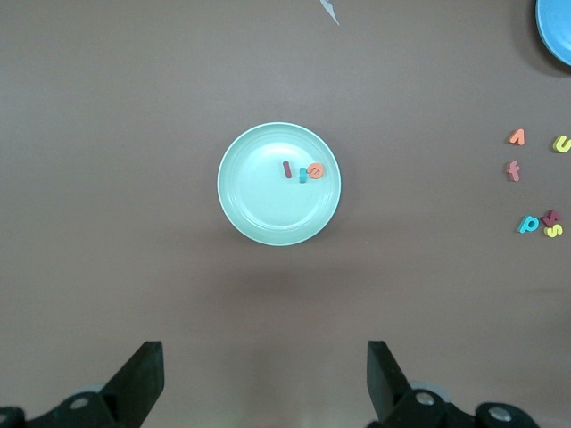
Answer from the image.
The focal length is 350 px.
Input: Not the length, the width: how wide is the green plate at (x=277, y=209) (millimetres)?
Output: 196 millimetres.
